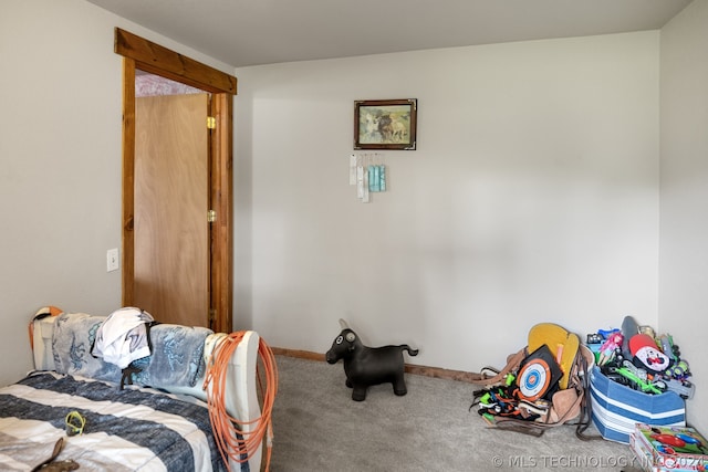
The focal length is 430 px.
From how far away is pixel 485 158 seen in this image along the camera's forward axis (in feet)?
9.73

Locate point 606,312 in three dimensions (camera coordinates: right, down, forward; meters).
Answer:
(1.62, 0.49, 2.78)

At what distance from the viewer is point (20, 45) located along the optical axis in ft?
6.44

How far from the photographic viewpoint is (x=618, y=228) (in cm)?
273

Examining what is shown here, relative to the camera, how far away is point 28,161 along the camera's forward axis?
78.9 inches

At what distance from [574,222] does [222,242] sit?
2556 millimetres

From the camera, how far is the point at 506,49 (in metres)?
2.88

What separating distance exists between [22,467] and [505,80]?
308 centimetres

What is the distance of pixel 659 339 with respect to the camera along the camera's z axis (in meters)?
2.51

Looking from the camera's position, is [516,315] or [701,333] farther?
[516,315]

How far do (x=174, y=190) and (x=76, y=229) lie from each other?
1183 mm

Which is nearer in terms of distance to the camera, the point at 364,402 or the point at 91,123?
the point at 91,123

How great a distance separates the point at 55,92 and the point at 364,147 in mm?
1880

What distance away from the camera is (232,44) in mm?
2982

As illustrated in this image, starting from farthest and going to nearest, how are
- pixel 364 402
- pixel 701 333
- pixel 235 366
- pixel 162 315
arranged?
1. pixel 162 315
2. pixel 364 402
3. pixel 701 333
4. pixel 235 366

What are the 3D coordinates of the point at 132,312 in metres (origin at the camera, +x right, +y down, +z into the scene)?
(-0.92, 0.32, 1.80)

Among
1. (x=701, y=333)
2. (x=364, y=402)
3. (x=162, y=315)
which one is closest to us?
(x=701, y=333)

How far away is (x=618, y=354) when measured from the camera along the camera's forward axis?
2504 millimetres

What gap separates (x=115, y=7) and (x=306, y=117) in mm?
1420

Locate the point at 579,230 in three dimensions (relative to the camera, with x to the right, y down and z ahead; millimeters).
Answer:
(1457, -36, 2811)

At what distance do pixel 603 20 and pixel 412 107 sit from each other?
1.22 m

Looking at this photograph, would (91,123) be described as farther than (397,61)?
No

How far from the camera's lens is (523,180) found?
9.50 feet
